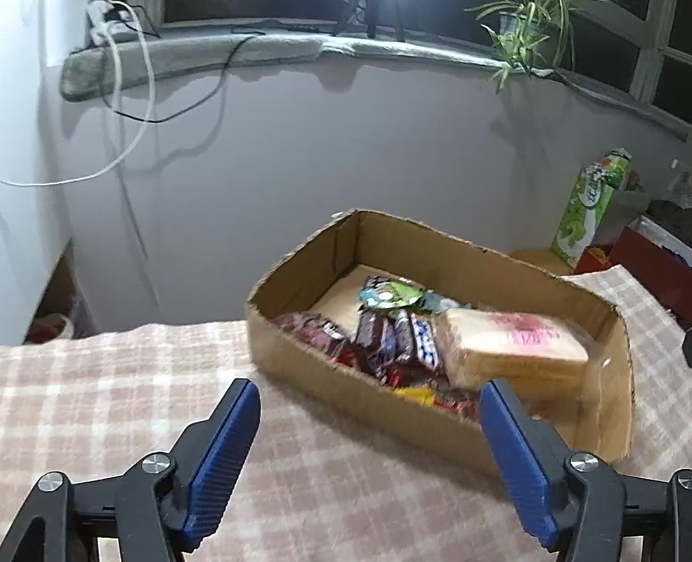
[INFO] the spot at (375, 413) depth (from camera): 0.223 m
[INFO] the spot at (642, 20) depth estimate: 1.205 m
[INFO] range offset the spot at (665, 434) behind the spot at (567, 472): 0.170 m
[INFO] range to the spot at (577, 430): 0.239 m
[INFO] the spot at (479, 131) observed depth: 0.677 m
